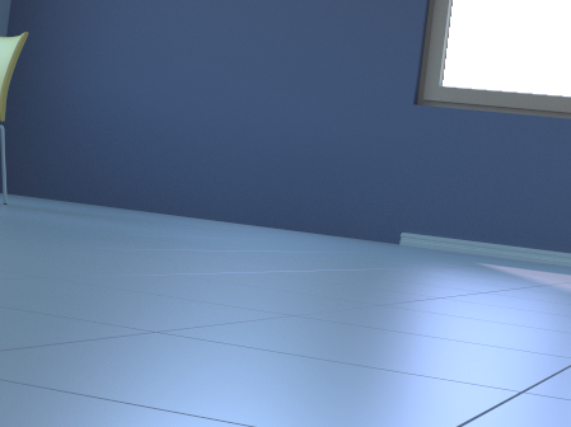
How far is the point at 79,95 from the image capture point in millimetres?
6473

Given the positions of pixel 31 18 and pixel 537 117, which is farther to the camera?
pixel 31 18

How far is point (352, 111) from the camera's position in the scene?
19.1ft

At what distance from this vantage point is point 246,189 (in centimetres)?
604

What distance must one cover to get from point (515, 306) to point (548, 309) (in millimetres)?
80

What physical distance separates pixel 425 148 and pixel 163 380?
483cm

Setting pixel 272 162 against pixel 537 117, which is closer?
pixel 537 117

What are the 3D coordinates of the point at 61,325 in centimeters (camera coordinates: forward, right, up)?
(116, -22, -11)

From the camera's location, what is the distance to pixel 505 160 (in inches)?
215

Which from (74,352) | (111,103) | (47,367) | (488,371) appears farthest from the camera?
(111,103)

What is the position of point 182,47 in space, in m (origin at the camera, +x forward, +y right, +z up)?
(6.22, -0.55, 0.90)

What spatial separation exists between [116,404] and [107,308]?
1.93ft

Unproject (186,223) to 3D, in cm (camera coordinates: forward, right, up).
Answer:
(510, -43, -4)

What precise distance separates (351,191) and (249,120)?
0.69 meters

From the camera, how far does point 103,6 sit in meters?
6.43

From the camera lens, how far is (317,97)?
19.3 ft

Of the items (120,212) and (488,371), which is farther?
(120,212)

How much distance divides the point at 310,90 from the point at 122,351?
195 inches

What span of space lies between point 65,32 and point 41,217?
2.95m

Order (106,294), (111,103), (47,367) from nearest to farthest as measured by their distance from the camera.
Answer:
(47,367), (106,294), (111,103)

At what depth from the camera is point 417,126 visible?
5663mm

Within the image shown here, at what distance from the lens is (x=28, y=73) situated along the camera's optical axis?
260 inches

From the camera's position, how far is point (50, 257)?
2085 mm
